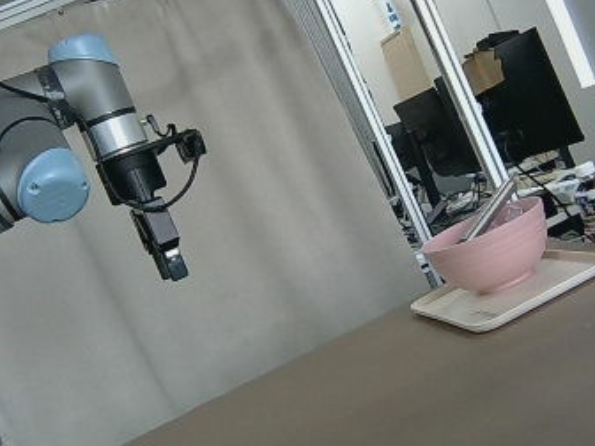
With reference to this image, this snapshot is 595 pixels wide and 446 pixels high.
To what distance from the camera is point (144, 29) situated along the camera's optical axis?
1.99 m

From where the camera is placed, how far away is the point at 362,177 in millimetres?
2014

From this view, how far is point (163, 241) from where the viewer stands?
1048 mm

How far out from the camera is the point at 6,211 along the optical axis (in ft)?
3.17

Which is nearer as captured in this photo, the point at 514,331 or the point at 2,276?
the point at 514,331

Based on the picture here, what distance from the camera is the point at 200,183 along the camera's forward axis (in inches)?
77.89

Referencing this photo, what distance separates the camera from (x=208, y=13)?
6.579ft

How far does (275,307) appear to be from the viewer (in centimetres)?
198.4

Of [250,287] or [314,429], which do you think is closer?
[314,429]

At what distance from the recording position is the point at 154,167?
1.04 m

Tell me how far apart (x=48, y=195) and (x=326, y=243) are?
43.58 inches

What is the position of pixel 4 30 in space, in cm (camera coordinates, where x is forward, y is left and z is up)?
(195.7, 68.6, 45.1)

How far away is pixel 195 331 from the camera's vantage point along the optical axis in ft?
6.43

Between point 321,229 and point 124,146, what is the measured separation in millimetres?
1031

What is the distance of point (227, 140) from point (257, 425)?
1012 mm

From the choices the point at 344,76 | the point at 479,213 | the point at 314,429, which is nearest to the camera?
the point at 314,429

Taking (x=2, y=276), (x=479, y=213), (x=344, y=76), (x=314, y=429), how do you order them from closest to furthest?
(x=314, y=429) → (x=479, y=213) → (x=2, y=276) → (x=344, y=76)

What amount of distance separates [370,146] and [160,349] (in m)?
0.73

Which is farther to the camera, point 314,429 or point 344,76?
point 344,76

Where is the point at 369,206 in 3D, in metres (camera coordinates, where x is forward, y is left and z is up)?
(2.013, -0.177, 0.042)

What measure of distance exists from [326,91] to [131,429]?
0.93 meters

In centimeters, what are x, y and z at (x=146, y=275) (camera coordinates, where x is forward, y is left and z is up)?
(195.4, 35.6, -12.3)

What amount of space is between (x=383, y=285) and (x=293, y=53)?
61.4cm
